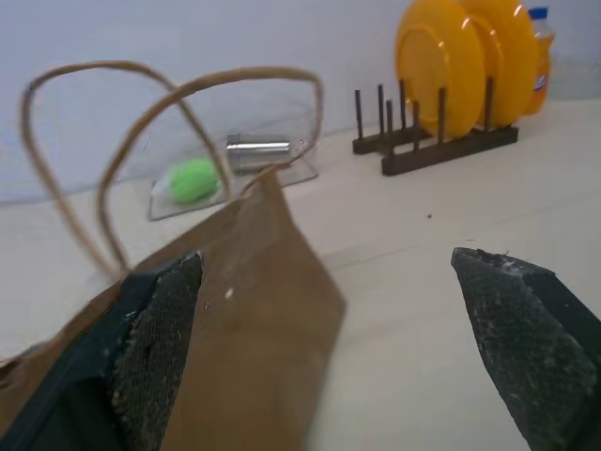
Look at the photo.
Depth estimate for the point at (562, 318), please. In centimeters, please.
Maybe 6.4 centimeters.
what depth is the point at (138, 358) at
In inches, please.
2.6 inches, roughly.
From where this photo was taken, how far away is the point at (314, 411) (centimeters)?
Roughly 21.7 centimeters from the viewpoint.
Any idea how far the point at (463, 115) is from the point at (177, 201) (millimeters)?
Around 387 millimeters.
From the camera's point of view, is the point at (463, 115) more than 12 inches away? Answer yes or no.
Yes.
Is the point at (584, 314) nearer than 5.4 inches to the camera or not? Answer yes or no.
Yes.
